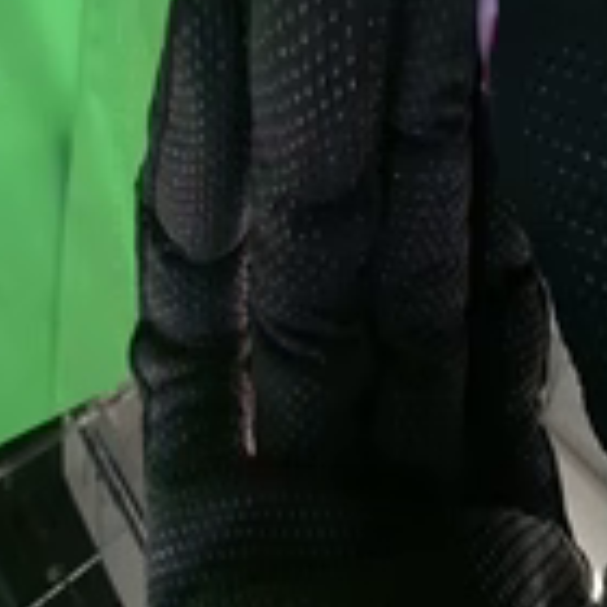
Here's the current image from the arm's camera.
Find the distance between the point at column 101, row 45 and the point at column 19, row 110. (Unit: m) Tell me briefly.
Somewhere around 0.188 m.
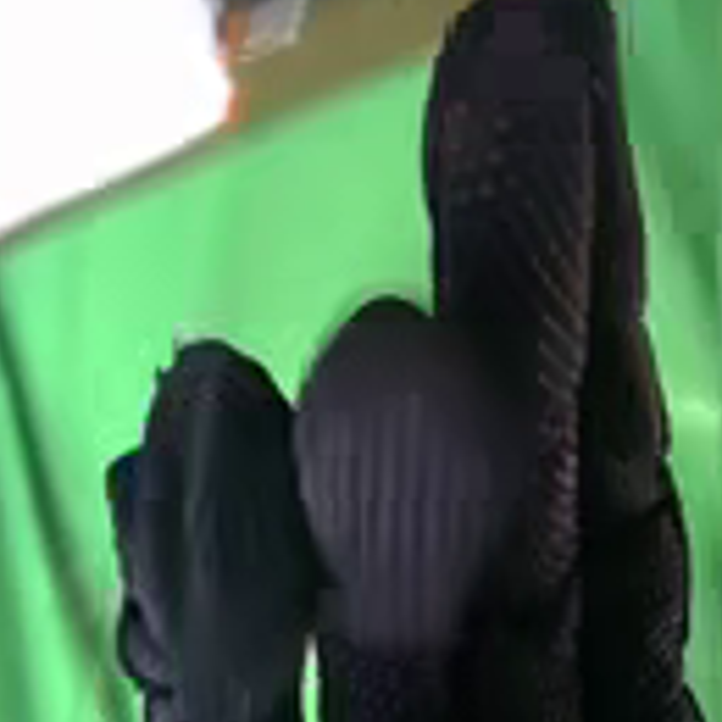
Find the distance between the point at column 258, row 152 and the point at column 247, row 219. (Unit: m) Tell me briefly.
Somewhere around 0.072 m.
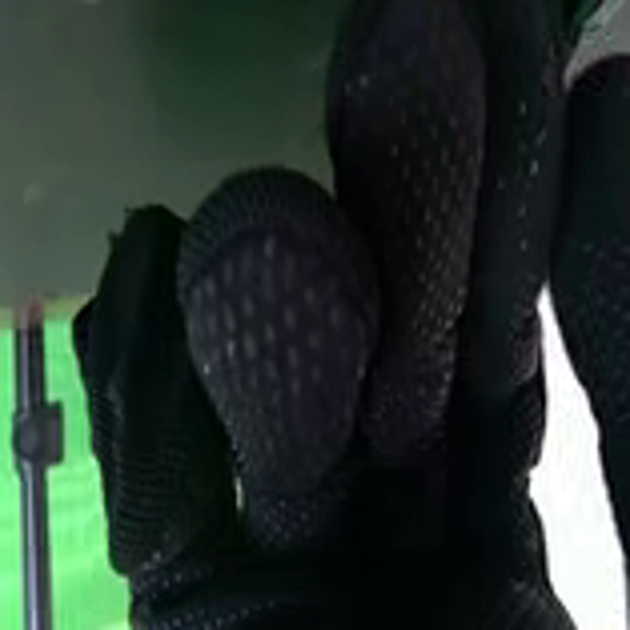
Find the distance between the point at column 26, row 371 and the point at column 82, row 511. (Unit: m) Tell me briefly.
Somewhere around 0.810 m.
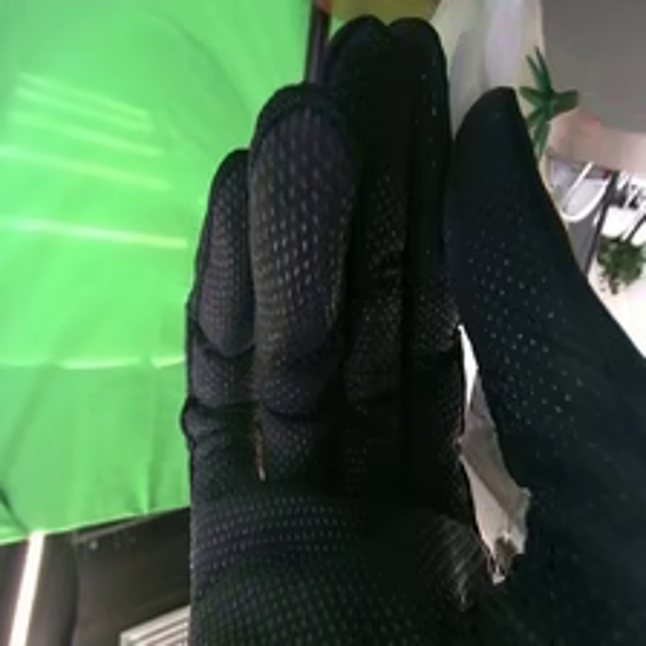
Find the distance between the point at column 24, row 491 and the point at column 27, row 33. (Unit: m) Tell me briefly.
Somewhere around 0.713 m.
